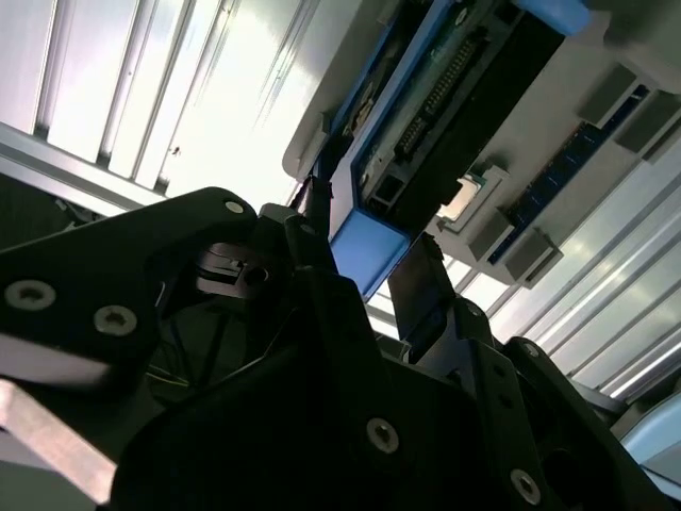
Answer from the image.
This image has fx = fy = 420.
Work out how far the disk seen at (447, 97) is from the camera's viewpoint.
Approx. 11.7 centimeters
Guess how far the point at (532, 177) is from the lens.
Approx. 28.8 centimeters
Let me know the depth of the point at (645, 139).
Approx. 25.4 centimeters
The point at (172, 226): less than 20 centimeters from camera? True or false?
True
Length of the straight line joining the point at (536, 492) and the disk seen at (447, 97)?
Approx. 9.6 centimeters
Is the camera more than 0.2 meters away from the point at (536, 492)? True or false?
False
